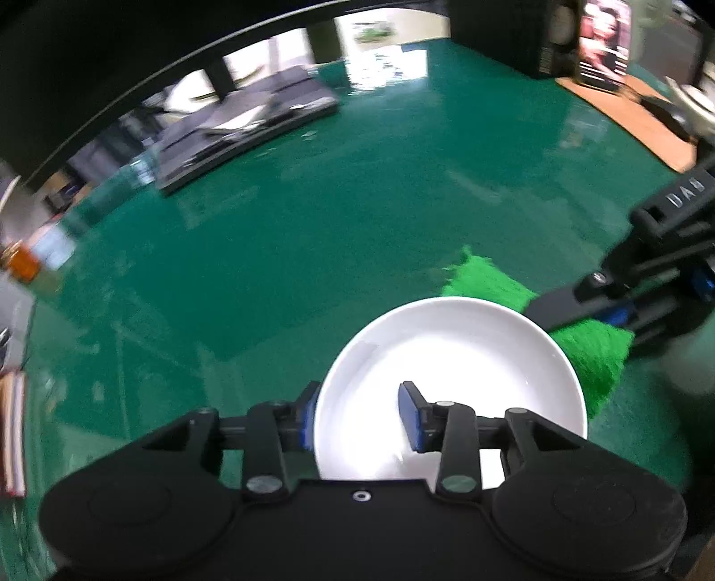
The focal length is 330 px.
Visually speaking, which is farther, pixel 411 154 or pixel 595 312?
pixel 411 154

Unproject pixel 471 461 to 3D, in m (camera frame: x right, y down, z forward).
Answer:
(0.025, 0.035, 0.069)

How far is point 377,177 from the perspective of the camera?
0.264 metres

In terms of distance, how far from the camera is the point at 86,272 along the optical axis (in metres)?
0.294

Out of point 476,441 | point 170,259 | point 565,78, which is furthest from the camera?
point 565,78

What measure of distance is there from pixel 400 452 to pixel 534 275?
0.145 m

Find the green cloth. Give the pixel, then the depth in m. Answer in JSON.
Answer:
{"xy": [590, 353], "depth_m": 0.123}

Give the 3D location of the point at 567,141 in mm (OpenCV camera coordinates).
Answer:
(207, -170, 259)

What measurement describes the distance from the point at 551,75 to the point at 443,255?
1.199ft

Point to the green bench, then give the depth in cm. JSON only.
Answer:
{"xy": [313, 233], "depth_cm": 24.7}

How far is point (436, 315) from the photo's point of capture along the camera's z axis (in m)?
0.146

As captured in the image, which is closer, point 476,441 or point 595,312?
point 476,441

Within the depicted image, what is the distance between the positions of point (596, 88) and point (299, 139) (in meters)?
0.417

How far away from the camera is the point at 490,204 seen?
0.234 m

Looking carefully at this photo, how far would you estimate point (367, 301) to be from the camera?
0.213m

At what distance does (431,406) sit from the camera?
0.353 ft

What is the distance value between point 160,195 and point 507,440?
405 mm

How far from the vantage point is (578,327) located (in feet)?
0.414

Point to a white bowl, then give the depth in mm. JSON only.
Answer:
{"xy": [452, 358], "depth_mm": 149}

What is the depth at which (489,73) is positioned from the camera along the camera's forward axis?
0.340 meters
